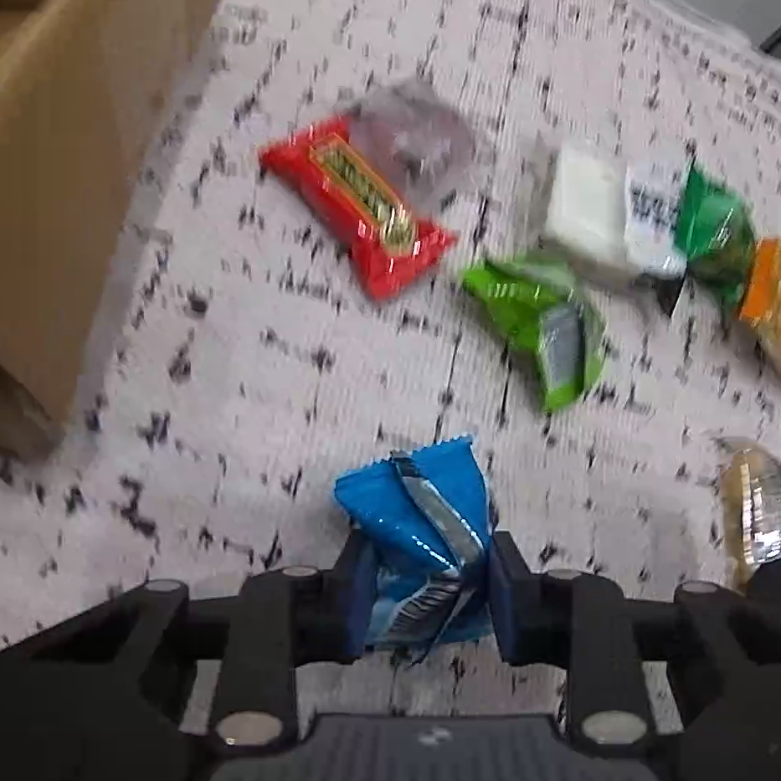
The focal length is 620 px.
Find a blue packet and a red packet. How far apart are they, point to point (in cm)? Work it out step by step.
Blue packet: pixel (422, 510), depth ≈ 13.2 cm
Red packet: pixel (394, 245), depth ≈ 18.8 cm
Gap across the image ≈ 7.2 cm
Depth gap = 18.8 − 13.2 = 5.6 cm
Total distance = √(gap across the image² + depth gap²) = √(7.2² + 5.6²) = 9.1 cm
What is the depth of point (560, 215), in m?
0.213
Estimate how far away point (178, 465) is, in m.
0.151
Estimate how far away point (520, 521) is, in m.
0.182
